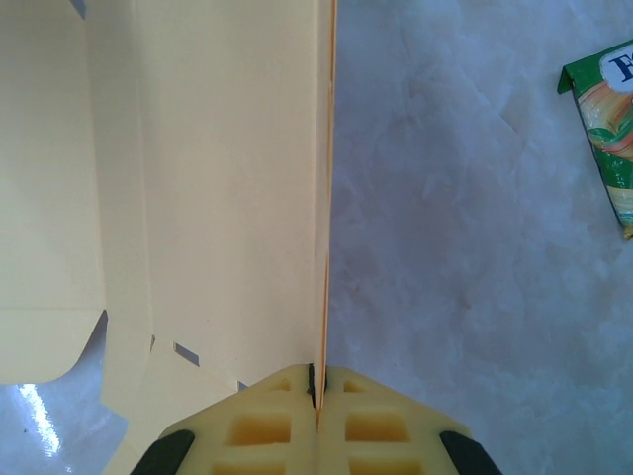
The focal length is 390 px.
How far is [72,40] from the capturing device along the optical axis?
0.187 m

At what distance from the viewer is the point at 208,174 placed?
0.133 metres

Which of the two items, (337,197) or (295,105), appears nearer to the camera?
(295,105)

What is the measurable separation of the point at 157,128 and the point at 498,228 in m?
0.240

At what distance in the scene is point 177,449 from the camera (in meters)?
0.058

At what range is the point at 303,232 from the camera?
0.105 meters

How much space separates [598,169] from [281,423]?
1.141 ft

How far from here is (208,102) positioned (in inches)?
5.04

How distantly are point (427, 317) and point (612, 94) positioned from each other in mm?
216

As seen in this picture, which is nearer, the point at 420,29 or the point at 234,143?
the point at 234,143

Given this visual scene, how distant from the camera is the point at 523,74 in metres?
0.294

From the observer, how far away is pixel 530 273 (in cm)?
29.1

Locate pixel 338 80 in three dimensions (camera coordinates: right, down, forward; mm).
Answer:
(15, -106, 255)

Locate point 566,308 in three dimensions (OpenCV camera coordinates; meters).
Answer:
(0.194, 0.052, 0.299)

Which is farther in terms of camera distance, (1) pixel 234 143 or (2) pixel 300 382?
(1) pixel 234 143

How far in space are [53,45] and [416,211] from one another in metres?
0.225

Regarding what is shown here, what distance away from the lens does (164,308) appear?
6.44 inches
